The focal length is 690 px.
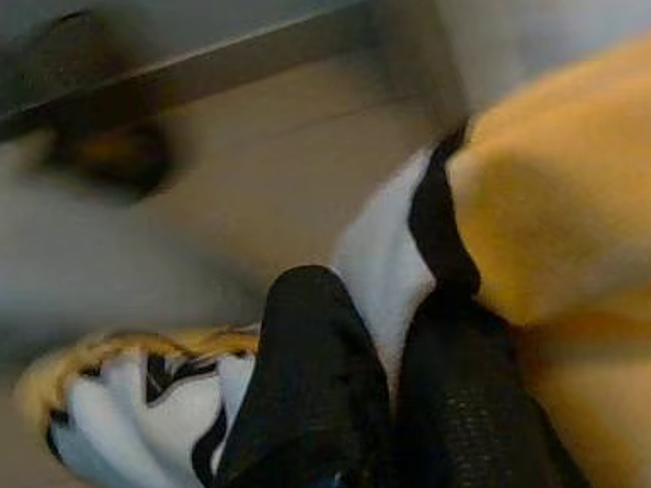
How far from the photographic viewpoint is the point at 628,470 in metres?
0.073

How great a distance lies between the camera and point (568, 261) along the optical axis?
7.0 centimetres

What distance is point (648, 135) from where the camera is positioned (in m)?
0.066

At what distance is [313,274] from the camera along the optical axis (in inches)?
3.30

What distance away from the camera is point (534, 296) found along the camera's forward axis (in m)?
0.072

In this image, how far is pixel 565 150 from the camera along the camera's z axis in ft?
0.221

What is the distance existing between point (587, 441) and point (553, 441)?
1.6 cm

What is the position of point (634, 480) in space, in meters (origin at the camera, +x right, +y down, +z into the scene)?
(0.033, 0.025, 0.073)

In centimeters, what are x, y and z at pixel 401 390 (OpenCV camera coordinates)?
(0.8, 1.5, 7.0)

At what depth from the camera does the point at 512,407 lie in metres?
0.063

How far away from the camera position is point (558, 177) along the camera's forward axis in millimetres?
68

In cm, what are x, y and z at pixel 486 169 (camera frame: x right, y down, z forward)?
(1.6, -0.7, 6.9)

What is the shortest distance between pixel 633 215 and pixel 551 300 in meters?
0.012

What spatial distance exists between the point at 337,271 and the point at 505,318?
0.021 meters

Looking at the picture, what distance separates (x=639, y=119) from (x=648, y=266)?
1.4 cm

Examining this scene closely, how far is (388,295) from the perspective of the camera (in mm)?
73
